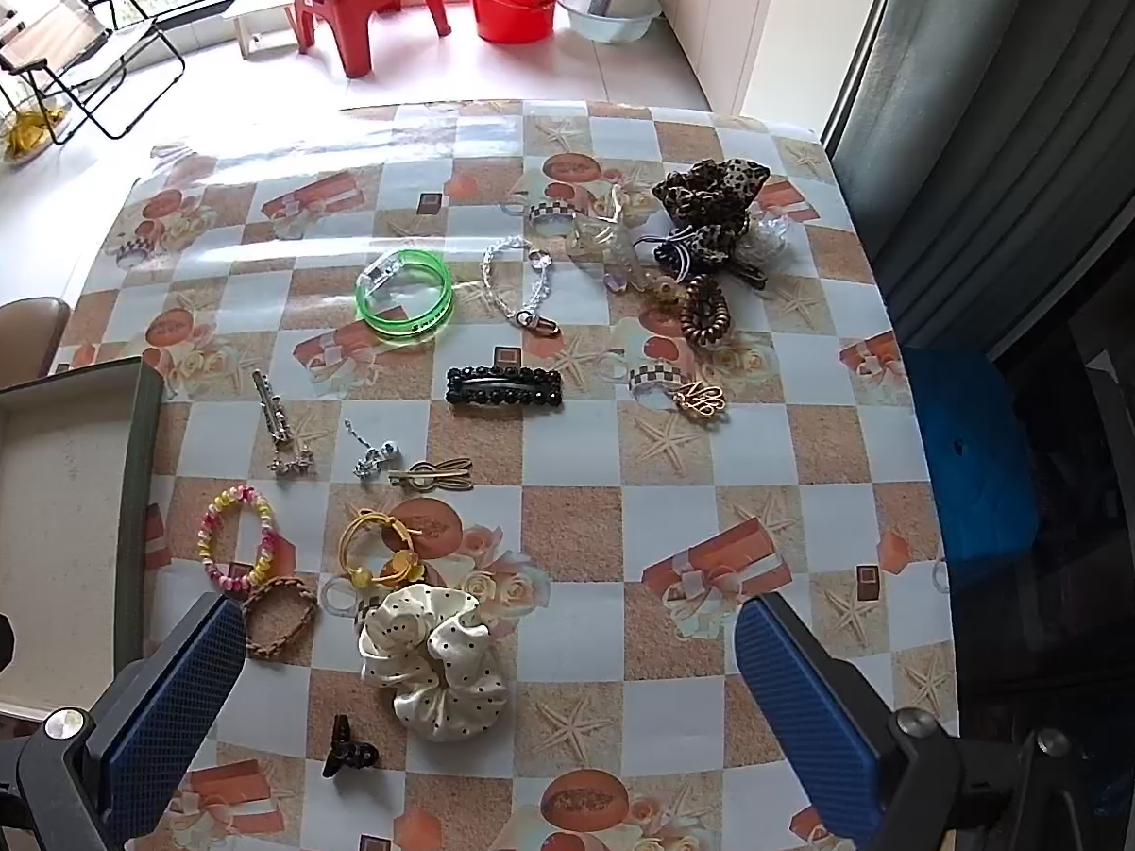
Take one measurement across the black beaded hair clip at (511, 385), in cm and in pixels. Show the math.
Actual size: about 8.1 cm
Edges: (448, 384), (561, 386)
Size in pixels = sqrt((561 - 448)^2 + (386 - 384)^2) = 113 px
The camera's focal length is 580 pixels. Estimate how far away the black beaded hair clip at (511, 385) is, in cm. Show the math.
Depth = focal length * actual size / size in pixels = 580 * 8.1 / 113 = 41.6 cm
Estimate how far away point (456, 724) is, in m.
0.312
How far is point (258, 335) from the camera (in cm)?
45.0
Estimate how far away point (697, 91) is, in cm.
139.6
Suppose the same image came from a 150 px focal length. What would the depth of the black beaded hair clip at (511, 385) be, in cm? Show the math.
Depth = focal length * actual size / size in pixels = 150 * 8.1 / 113 = 10.8 cm
